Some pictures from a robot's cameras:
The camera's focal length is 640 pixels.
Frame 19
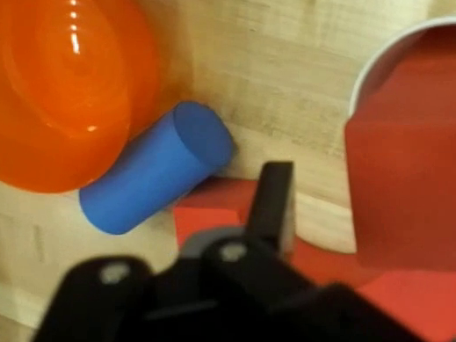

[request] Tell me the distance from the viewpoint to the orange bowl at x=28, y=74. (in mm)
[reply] 377 mm
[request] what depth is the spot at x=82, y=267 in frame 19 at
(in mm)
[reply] 115 mm
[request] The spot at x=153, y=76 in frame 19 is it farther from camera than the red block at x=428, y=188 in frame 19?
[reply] Yes
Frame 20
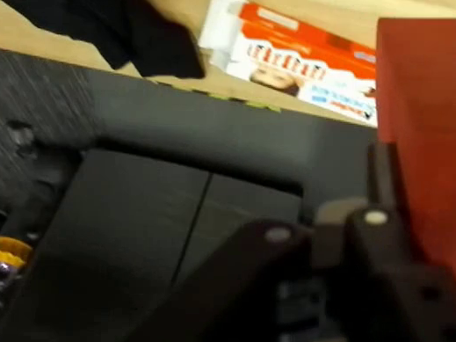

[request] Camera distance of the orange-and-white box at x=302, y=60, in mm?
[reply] 621 mm
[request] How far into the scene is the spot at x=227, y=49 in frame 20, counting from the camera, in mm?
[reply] 651 mm
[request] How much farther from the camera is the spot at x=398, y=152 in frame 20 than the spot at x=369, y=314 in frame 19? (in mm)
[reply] 61 mm
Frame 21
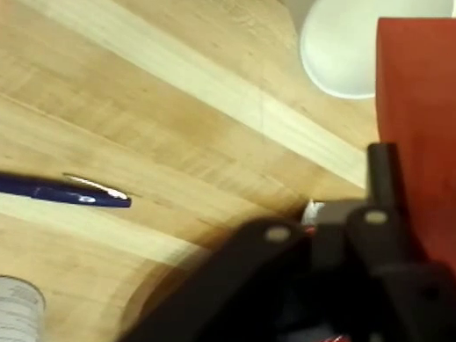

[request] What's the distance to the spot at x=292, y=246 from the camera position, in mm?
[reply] 116 mm
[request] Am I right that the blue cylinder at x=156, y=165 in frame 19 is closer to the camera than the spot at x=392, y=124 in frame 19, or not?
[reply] No
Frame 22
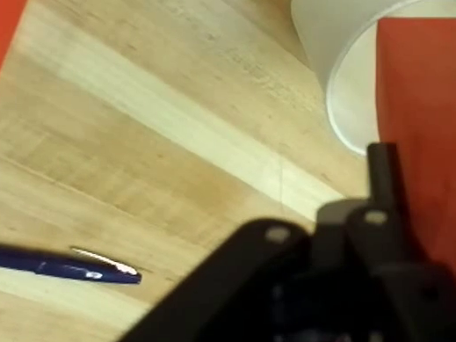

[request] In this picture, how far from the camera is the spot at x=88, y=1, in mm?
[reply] 312 mm
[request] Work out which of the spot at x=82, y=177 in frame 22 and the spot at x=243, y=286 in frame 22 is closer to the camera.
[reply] The spot at x=243, y=286 in frame 22
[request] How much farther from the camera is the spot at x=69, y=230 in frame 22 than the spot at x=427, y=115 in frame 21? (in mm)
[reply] 254 mm
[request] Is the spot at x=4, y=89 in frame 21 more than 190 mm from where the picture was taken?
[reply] Yes
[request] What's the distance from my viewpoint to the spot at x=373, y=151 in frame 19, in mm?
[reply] 145 mm
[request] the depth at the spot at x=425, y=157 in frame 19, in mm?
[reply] 140 mm
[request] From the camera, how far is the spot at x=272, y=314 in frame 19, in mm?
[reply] 95 mm
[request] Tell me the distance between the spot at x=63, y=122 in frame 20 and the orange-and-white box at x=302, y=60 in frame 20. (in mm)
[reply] 2343 mm
